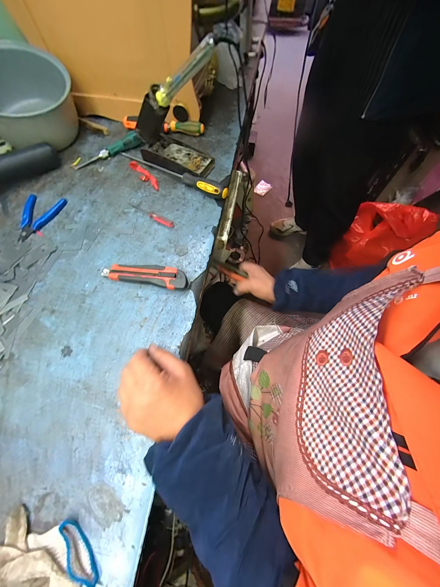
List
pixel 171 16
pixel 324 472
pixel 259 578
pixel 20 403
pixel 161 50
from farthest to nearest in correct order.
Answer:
pixel 161 50, pixel 171 16, pixel 20 403, pixel 259 578, pixel 324 472

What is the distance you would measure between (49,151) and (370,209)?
1.272m

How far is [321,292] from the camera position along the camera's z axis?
489 mm

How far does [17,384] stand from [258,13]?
1600 millimetres

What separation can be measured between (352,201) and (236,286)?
120.6 centimetres

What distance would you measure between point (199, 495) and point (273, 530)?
3.93 inches

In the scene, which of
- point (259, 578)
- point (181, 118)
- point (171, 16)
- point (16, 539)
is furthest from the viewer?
point (181, 118)

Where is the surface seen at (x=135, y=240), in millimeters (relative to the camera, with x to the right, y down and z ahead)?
(-171, -107, 456)

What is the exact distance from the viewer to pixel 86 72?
0.549m

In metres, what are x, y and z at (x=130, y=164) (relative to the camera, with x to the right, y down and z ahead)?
(-0.212, -0.304, 0.535)

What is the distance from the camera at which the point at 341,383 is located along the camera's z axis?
0.703 ft

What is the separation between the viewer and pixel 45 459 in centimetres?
30.7

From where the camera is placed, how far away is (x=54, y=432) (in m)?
0.320

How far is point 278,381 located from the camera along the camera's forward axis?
1.178 ft

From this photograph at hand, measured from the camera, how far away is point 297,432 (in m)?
0.235

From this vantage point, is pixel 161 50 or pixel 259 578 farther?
pixel 161 50

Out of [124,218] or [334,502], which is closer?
[334,502]

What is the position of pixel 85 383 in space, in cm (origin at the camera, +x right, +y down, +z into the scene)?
(-20.5, 13.8, 34.5)

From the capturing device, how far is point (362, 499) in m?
0.161

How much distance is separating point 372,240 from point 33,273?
49.97 inches

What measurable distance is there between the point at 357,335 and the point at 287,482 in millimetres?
167

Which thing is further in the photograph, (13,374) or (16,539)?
(13,374)

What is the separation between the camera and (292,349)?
1.253 feet
